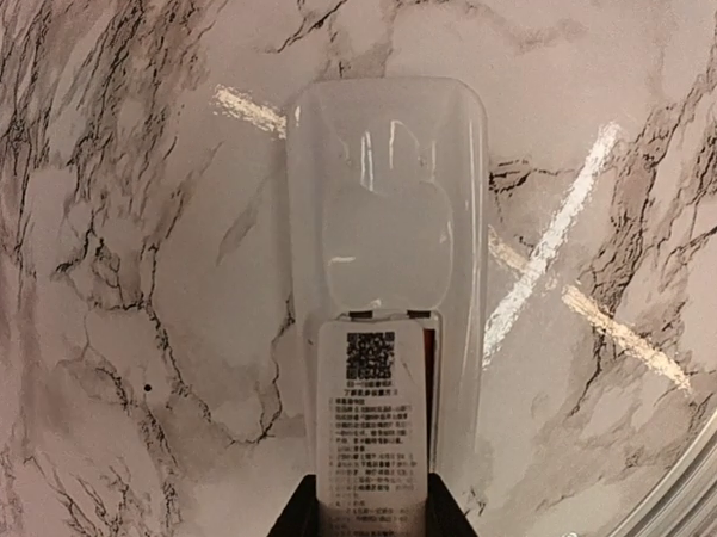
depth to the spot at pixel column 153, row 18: 10.3 cm
